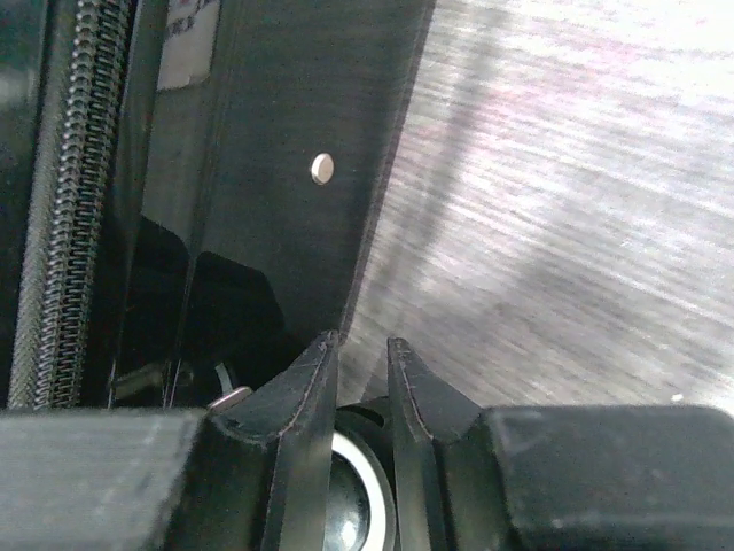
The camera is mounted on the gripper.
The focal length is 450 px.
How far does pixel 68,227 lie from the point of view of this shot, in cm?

About 9.2 centimetres

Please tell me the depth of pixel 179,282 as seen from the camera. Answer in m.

About 0.117 metres

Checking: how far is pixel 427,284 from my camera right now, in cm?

About 16.5 centimetres

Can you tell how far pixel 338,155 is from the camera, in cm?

About 14.4 centimetres

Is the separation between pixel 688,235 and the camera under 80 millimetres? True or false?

False

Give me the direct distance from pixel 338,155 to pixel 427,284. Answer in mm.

About 56 millimetres

